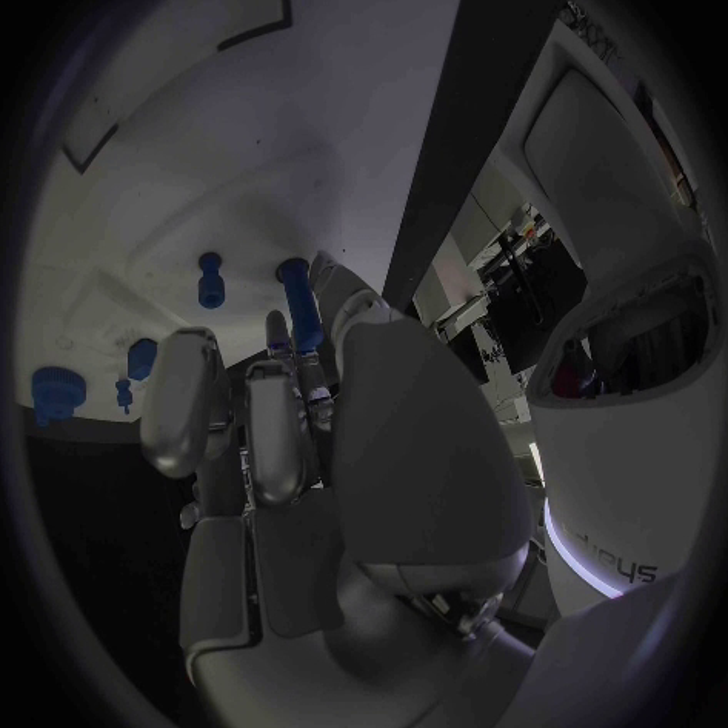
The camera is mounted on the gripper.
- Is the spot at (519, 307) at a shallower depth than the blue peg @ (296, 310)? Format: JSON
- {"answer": false}
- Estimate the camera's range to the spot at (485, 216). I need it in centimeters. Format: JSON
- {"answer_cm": 77}
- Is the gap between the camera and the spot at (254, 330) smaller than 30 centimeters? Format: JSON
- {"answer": true}
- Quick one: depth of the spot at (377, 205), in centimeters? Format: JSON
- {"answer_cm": 12}
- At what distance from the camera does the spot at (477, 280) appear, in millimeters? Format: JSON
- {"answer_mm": 1458}
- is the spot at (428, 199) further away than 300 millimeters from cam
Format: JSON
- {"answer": false}
